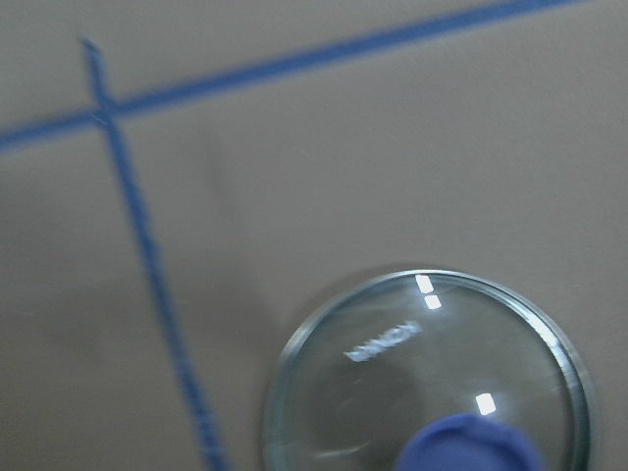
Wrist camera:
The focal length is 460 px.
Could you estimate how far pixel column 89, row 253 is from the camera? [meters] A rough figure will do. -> 0.24 meters
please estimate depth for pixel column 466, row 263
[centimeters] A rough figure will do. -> 25 centimeters
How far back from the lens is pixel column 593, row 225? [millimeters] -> 251 millimeters
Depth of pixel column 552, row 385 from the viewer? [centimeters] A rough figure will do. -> 25 centimeters
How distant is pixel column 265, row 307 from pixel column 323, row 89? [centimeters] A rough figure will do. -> 12 centimeters
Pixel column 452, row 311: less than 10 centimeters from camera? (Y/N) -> N
